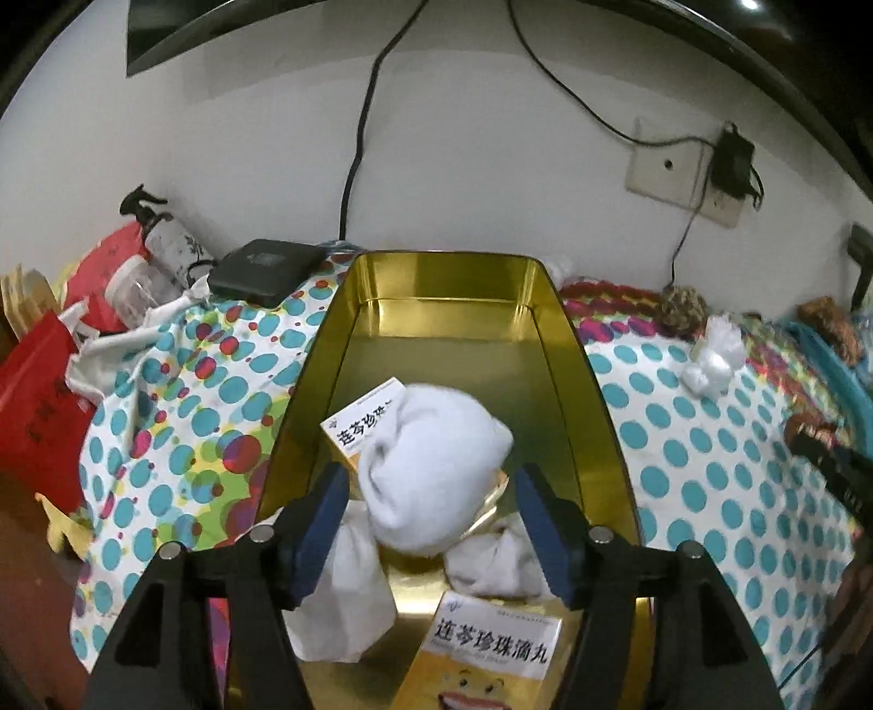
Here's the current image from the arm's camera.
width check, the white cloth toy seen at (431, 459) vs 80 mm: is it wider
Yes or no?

No

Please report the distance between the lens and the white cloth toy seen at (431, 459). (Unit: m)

Approx. 0.111 m

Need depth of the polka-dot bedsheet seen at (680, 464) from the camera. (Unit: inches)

Approx. 7.3 in

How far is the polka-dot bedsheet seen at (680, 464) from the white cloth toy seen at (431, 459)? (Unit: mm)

Approx. 196 mm

